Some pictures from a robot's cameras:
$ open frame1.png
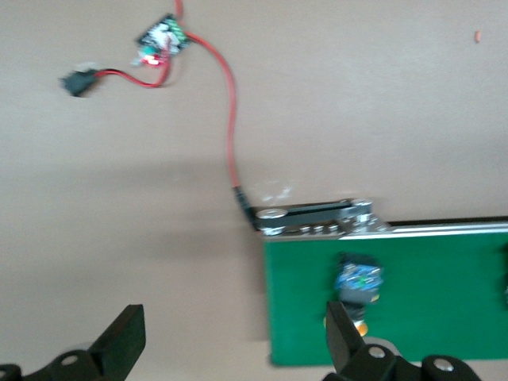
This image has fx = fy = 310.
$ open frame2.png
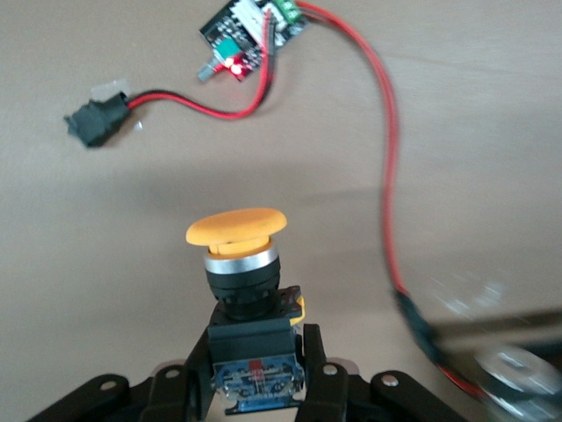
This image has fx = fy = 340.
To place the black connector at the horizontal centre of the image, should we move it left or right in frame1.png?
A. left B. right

B

